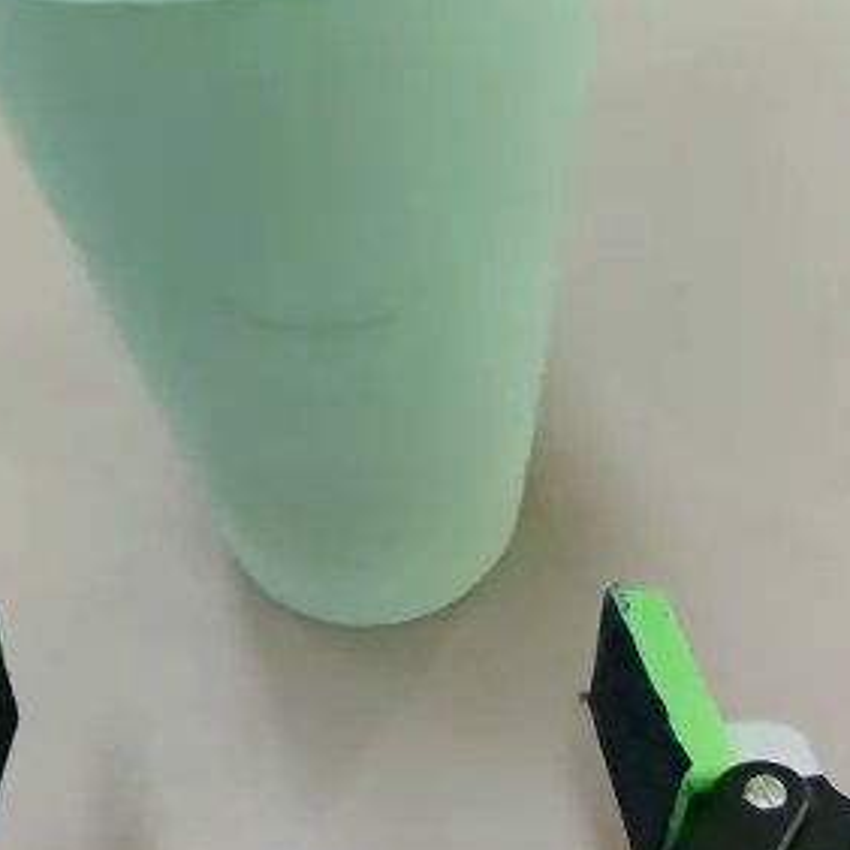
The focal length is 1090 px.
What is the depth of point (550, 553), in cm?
22.3
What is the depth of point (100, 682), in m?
0.217
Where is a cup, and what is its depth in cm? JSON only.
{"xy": [308, 173], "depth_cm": 11.6}
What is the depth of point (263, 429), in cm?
15.8
